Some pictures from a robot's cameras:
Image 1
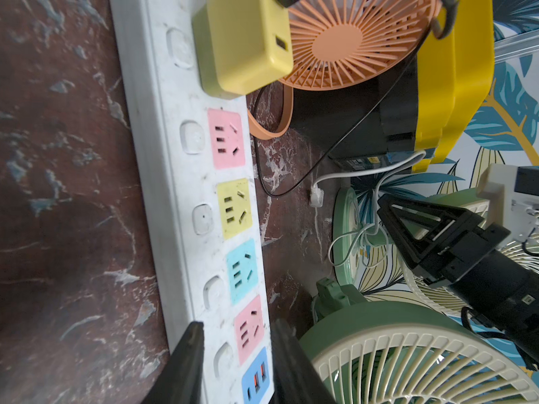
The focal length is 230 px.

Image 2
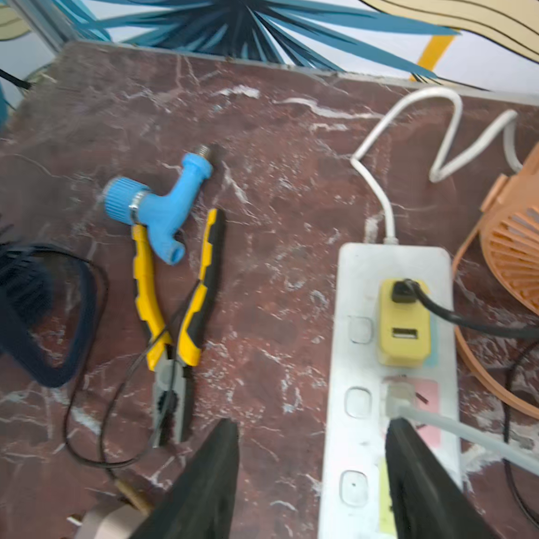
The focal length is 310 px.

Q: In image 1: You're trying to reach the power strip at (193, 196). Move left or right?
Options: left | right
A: left
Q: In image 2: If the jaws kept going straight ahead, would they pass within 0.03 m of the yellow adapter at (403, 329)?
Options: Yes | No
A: No
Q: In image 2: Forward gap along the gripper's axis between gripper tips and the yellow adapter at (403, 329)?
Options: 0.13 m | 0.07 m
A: 0.07 m
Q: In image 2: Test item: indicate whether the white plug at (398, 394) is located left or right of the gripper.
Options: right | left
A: right
